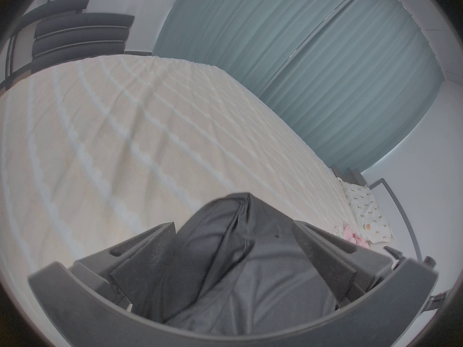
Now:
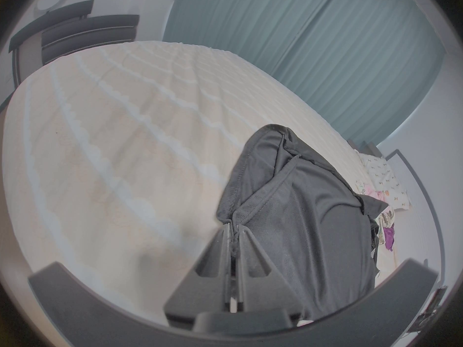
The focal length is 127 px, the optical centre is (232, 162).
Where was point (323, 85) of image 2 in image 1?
[312, 110]
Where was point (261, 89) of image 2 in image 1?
[235, 121]
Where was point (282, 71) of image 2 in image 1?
[271, 92]
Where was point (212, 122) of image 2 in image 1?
[128, 212]
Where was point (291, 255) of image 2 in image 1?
out of view
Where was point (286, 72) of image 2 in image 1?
[275, 93]
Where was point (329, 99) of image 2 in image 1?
[317, 124]
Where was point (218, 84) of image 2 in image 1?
[167, 127]
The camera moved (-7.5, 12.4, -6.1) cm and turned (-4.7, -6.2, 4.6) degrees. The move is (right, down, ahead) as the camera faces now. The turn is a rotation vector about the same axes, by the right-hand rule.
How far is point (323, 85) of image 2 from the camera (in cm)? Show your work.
In image 1: (312, 110)
Lens distortion: too large to triangulate
Depth ≈ 107.1 cm
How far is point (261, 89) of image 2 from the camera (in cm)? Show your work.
In image 1: (235, 121)
Lens distortion: too large to triangulate
Depth ≈ 47.7 cm
